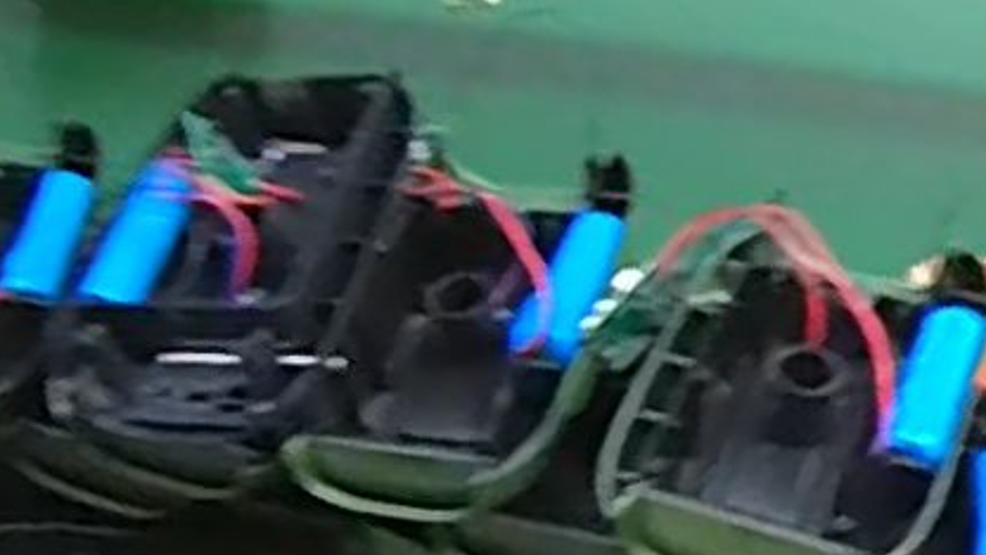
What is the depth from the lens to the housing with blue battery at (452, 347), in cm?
54.7
